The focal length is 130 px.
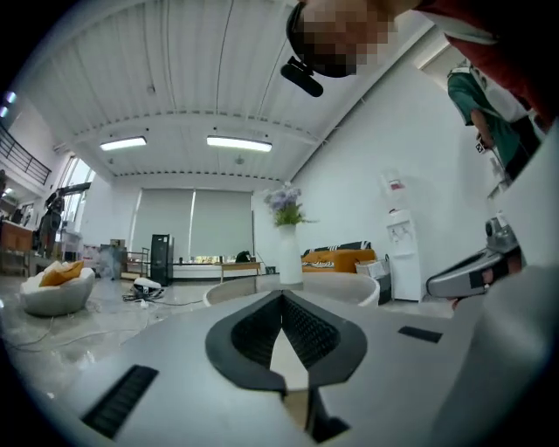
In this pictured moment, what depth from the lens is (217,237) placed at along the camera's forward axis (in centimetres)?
328.1

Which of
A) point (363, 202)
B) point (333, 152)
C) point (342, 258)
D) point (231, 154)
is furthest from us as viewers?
point (231, 154)

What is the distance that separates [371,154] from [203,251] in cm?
393.3

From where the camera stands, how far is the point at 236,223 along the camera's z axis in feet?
11.507

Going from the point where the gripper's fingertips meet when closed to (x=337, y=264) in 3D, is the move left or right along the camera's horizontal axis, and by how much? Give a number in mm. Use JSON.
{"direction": "right", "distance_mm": 599}

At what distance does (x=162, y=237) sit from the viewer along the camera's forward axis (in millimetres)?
2108

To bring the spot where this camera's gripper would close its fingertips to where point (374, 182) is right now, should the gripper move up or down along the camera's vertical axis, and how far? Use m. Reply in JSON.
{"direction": "up", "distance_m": 0.607}

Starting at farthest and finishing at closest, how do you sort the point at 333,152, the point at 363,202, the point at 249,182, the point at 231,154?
the point at 249,182, the point at 231,154, the point at 333,152, the point at 363,202

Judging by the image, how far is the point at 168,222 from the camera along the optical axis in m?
2.833

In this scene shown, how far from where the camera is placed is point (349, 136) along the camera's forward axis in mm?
1691

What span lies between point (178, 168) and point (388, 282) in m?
4.672

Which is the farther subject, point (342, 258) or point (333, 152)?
point (333, 152)

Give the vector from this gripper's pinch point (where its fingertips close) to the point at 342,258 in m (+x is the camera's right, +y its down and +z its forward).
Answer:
(0.661, 0.305, 1.174)

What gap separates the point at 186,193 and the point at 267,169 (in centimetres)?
237.7

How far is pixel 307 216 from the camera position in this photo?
285.2 cm

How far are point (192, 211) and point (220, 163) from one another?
146.5 centimetres

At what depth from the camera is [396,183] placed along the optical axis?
101.2 centimetres

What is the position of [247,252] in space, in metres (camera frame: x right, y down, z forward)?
(-0.805, 0.714, 3.271)

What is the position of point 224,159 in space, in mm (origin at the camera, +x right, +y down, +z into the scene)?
(-1355, -1644, 2960)

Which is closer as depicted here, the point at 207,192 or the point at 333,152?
the point at 333,152

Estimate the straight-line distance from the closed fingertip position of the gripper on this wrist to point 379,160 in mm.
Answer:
1950

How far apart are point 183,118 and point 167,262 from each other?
265.9cm

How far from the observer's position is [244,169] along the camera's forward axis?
353.5cm

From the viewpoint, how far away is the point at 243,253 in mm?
3224

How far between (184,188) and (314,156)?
3404 millimetres

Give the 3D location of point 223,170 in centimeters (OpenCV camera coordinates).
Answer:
(-157.5, -153.0, 339.1)

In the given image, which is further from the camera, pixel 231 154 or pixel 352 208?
pixel 231 154
